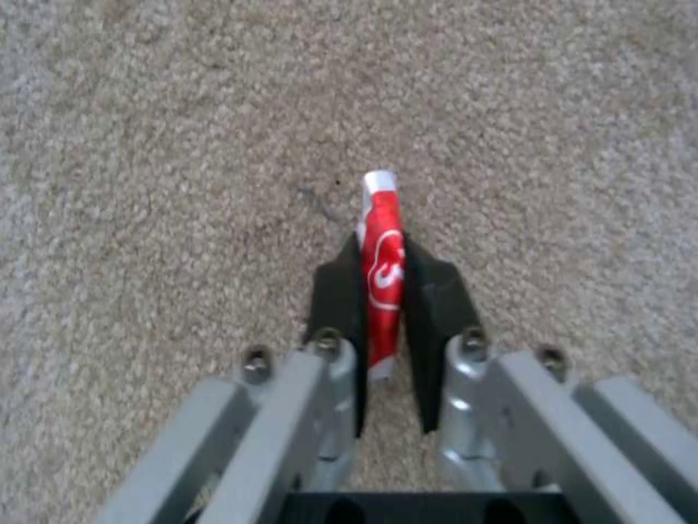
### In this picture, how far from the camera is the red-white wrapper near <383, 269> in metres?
0.110 m

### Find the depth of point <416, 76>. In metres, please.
0.133 m

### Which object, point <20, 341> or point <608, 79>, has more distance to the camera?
point <608, 79>

